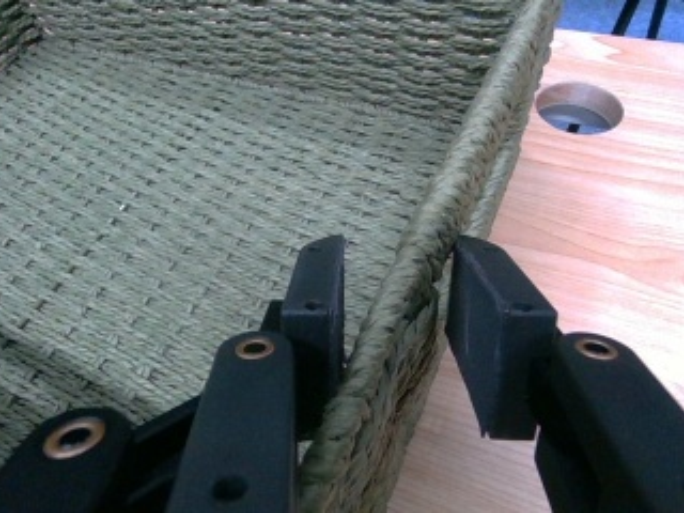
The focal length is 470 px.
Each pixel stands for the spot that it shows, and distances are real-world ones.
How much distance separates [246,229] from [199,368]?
73 millimetres

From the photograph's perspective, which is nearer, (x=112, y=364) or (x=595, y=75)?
(x=112, y=364)

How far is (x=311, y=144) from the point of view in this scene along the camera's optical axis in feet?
0.867

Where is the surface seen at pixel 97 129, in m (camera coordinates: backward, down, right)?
(-0.289, -0.079, -0.151)

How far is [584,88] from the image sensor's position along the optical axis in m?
0.288

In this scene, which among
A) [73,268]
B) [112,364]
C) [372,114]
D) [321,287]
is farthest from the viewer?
[372,114]

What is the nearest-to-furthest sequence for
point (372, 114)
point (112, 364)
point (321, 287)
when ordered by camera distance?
1. point (321, 287)
2. point (112, 364)
3. point (372, 114)

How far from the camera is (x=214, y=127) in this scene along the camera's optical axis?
0.913 feet

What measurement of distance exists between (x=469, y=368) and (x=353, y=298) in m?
0.119

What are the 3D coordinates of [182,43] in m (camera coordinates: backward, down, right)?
(-0.304, -0.139, -0.104)

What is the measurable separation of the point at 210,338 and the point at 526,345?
158mm

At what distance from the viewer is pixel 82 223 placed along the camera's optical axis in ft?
0.800

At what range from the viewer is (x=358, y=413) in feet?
0.242

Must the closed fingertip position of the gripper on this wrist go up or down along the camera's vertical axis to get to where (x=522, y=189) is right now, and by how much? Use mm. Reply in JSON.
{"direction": "up", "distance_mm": 41}

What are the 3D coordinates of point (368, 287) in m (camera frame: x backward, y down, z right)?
(-0.208, 0.014, 0.012)

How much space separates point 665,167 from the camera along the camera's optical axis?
0.781 ft

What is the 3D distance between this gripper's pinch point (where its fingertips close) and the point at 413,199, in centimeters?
13.2

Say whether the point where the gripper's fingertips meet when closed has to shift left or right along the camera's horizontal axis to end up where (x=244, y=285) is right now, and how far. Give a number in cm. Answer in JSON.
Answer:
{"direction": "left", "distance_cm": 5.6}

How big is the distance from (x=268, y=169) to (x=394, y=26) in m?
0.102

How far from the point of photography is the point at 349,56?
0.878 ft

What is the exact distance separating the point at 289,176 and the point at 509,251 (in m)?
0.120

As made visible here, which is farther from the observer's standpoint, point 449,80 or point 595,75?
point 595,75

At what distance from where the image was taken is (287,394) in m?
0.061

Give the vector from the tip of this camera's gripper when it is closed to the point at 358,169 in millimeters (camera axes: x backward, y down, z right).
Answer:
(-139, -53, -2)

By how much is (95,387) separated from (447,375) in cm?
14.4

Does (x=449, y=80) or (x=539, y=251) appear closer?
(x=539, y=251)

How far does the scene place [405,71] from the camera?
0.855 feet
